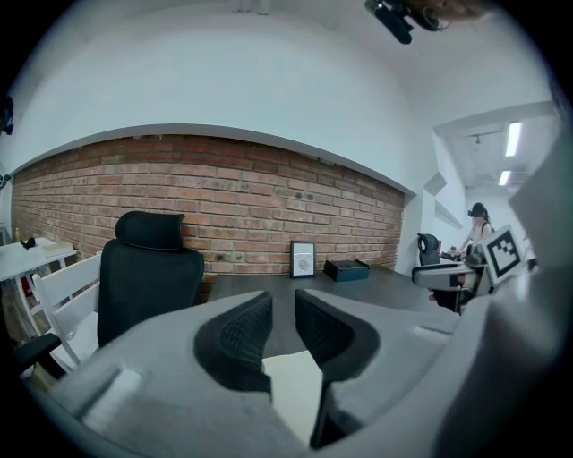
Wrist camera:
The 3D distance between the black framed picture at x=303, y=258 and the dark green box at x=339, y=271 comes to 21.2 centimetres.
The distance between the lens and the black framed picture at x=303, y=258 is 73.2 centimetres.
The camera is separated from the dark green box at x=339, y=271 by 67.6 centimetres.
